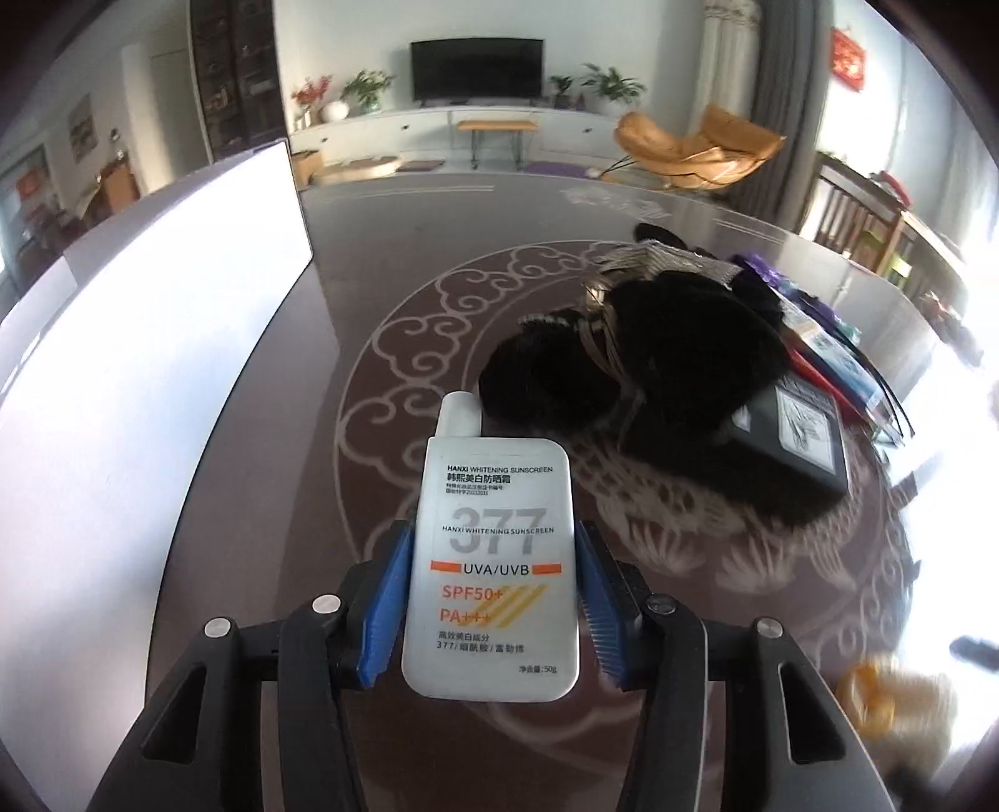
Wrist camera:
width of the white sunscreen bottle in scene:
1.8 in.
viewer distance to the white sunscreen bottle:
3.7 in.
